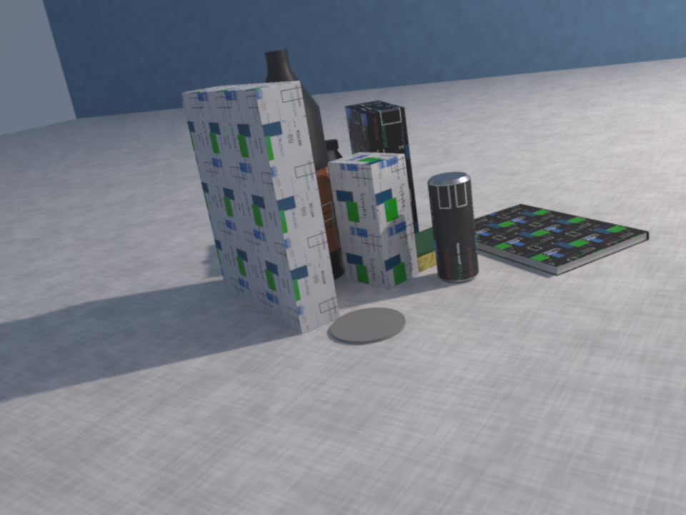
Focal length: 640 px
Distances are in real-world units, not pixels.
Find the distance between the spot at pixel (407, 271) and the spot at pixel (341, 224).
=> 4.3 inches
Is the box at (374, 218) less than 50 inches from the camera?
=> Yes
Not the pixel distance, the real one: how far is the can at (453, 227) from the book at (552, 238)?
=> 7.0 inches
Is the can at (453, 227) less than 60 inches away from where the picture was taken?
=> Yes
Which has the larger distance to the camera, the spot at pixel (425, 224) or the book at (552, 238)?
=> The spot at pixel (425, 224)
